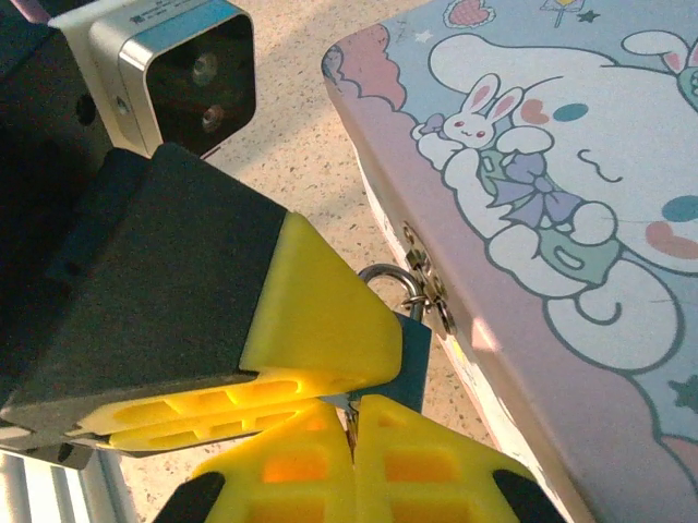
the padlock seen at <416, 354> distance from lens (metres):
0.101
measured depth of the point at <501, 96> (metres):
0.105
depth to the key seen at <340, 400> (metres):
0.090
farther from viewpoint the point at <413, 147> vs the cartoon rabbit lid seen at <567, 218>:
point at <413, 147>
